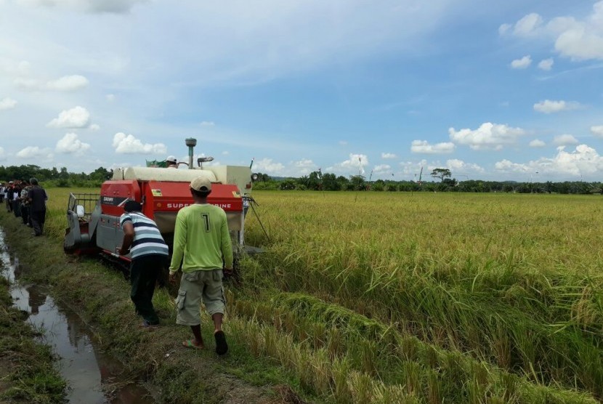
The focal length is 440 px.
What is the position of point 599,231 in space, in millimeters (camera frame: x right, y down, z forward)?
(5422, 535, 7926)

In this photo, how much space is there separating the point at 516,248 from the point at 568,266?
1.19 metres

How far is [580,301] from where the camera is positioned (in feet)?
12.2

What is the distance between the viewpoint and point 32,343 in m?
4.63

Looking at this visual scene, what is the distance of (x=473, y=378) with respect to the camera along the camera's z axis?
10.8 ft

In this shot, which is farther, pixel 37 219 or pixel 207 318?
pixel 37 219

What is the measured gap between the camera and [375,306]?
5145mm

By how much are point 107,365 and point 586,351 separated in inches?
177

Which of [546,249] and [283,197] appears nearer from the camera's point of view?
[546,249]

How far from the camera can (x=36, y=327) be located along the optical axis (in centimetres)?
548

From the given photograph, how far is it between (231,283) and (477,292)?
3496mm

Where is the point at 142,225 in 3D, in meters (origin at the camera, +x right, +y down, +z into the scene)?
(-1.88, 0.28, 5.13)

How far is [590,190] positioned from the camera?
6750cm

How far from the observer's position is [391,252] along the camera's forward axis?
5.74 metres

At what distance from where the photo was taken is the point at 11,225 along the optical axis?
1602 centimetres

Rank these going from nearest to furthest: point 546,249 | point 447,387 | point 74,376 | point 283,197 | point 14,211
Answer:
point 447,387, point 74,376, point 546,249, point 14,211, point 283,197

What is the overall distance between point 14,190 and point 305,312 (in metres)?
18.3

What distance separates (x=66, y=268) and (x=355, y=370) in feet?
22.0

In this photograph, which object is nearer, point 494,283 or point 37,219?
point 494,283

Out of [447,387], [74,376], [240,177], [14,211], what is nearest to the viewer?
[447,387]

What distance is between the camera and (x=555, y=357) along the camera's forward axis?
3.77 metres

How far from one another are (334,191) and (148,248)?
45.9 metres

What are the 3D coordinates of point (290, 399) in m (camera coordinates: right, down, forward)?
(-0.08, 1.43, 3.16)
